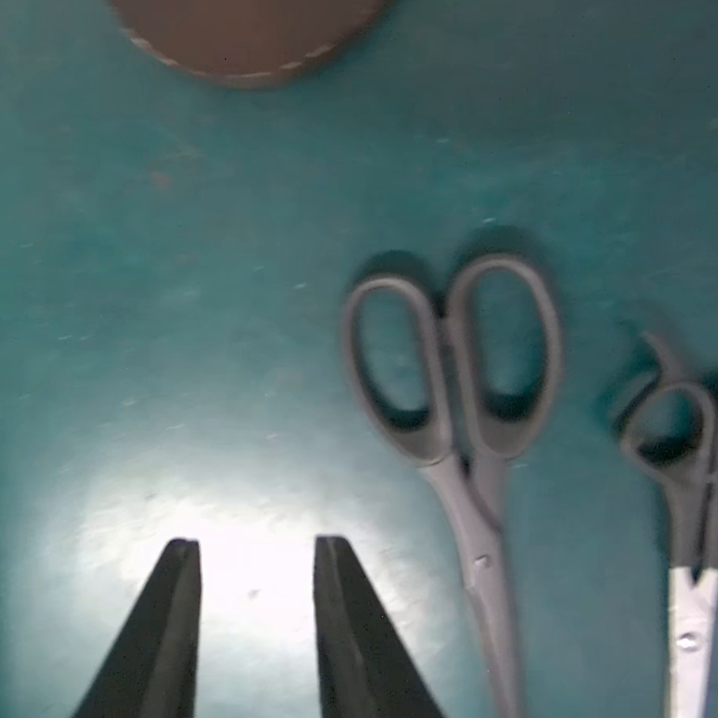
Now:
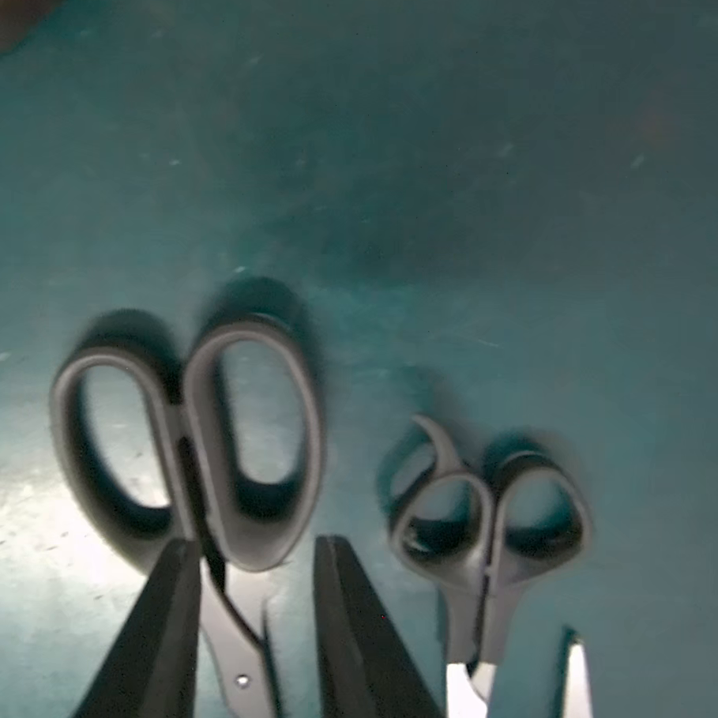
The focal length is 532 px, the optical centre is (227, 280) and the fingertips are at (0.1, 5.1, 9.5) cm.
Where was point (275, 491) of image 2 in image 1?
[514, 400]
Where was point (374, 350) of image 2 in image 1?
[600, 285]
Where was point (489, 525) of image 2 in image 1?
[711, 437]
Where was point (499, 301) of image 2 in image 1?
[715, 244]
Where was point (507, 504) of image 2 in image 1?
out of view
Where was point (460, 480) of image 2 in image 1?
[684, 391]
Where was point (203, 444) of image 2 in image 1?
[461, 353]
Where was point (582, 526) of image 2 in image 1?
out of view
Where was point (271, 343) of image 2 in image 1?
[520, 272]
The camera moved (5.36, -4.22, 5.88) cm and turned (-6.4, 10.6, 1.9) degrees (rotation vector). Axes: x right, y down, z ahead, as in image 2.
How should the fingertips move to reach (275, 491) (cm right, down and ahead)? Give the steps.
In image 1: (514, 400)
Lens distortion: small
Corrected for the turn = (514, 400) rotated by (6.4, -10.6, -1.9) degrees = (396, 325)
Shift in y = 325 - 491 = -166 px
Pixels from centre = 325 - 280 = 45 px
Depth = (focal length * move down - pixels from centre * move ahead) / shift = (532 * (-4.22) - 45 * 5.88) / (-166) = (-2245.04 - 264.6) / (-166) = -2509.64 / (-166) = 15.1 cm
Right of the camera ≈ 1.4 cm
Down from the camera ≈ 5.6 cm
Offset = (right, down, depth) - fingertips = (1.4, 5.6, 15.1) - (0.1, 5.1, 9.5) = (1.3, 0.5, 5.6) cm
Between the fingers? no
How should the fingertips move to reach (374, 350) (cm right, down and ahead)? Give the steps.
In image 1: (600, 285)
Lens distortion: small
Corrected for the turn = (600, 285) rotated by (6.4, -10.6, -1.9) degrees = (469, 218)
Shift in y = 218 - 350 = -132 px
Pixels from centre = 218 - 280 = -62 px
Depth = (focal length * move down - pixels from centre * move ahead) / shift = (532 * (-4.22) - (-62) * 5.88) / (-132) = (-2245.04 - (-364.56)) / (-132) = -1880.48 / (-132) = 14.2 cm
Right of the camera ≈ 3.9 cm
Down from the camera ≈ 1.7 cm
Offset = (right, down, depth) - fingertips = (3.9, 1.7, 14.2) - (0.1, 5.1, 9.5) = (3.8, -3.4, 4.7) cm
Between the fingers? no
